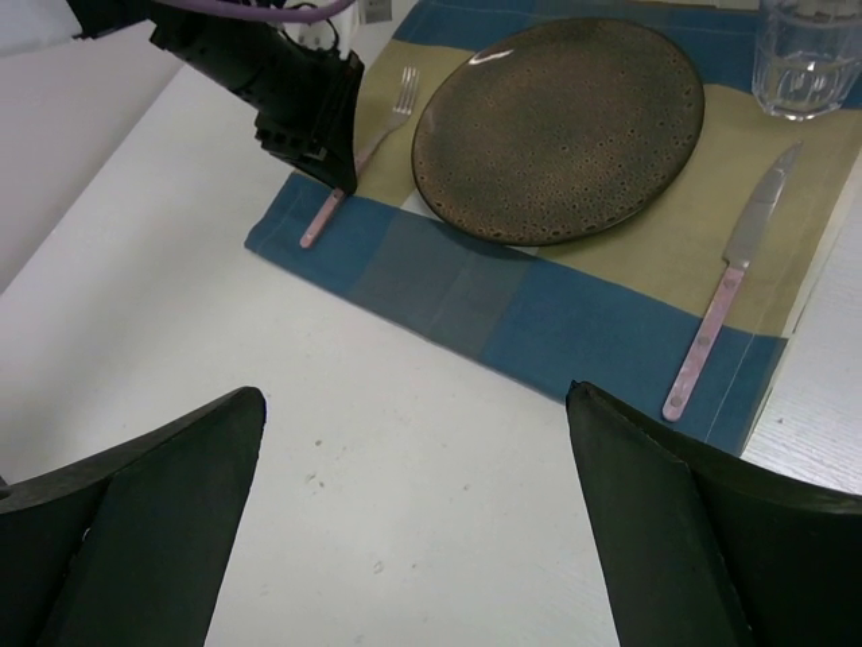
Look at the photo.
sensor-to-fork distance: 54.3 cm.
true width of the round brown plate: 23.7 cm.
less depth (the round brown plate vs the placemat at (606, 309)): The placemat.
